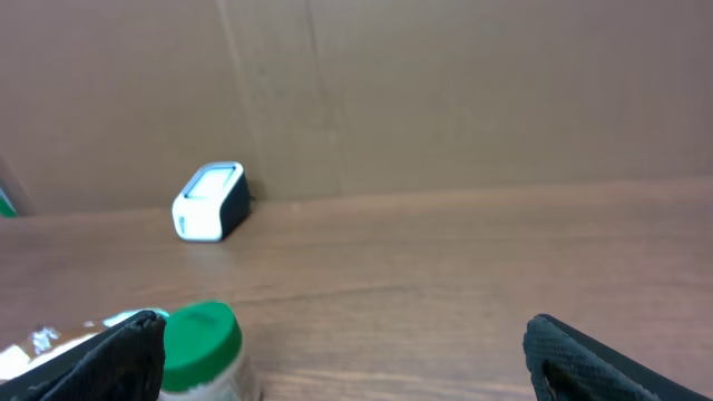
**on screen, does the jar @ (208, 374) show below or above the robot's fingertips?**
below

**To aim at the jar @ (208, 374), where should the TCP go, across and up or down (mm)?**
left 99 mm / down 139 mm

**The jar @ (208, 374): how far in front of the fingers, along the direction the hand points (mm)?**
100 mm

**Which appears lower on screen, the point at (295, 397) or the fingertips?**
the point at (295, 397)

